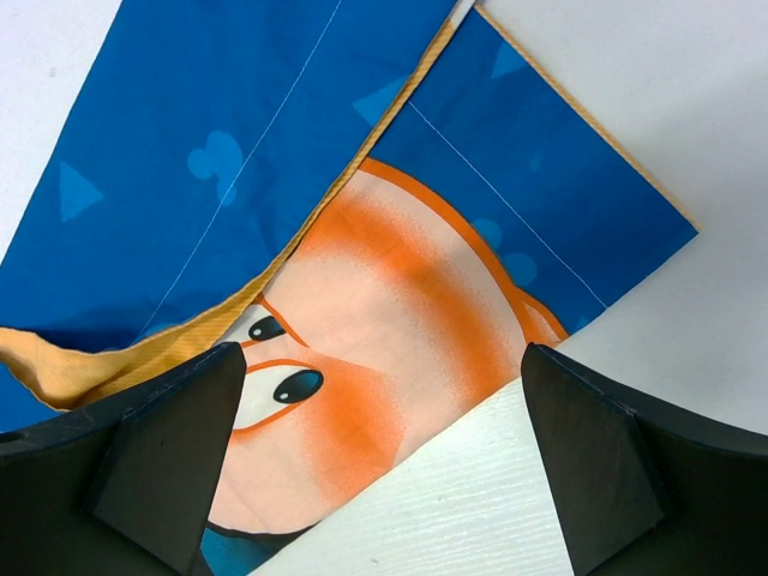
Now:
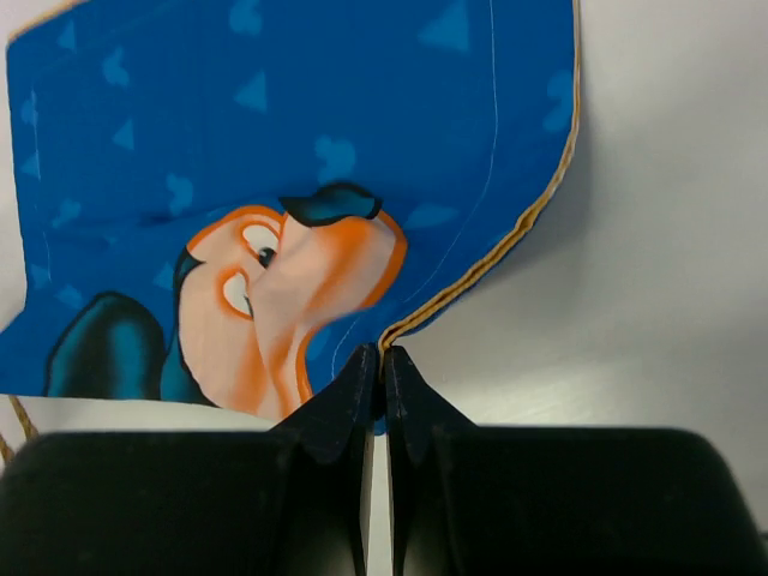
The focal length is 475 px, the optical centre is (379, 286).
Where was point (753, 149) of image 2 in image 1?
out of view
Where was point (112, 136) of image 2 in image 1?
out of view
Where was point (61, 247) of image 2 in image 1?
out of view
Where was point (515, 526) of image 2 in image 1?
on the gripper
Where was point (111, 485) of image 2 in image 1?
on the gripper
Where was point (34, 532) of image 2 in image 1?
on the gripper
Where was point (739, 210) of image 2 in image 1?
out of view
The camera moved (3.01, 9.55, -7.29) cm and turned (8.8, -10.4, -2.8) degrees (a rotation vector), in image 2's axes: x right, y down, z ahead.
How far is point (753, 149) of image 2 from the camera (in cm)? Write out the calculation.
Match in image 1: out of view, so can't triangulate
Depth ~ 21.0 cm
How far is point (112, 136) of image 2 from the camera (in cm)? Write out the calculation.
Match in image 1: out of view, so can't triangulate
Depth ~ 38.6 cm
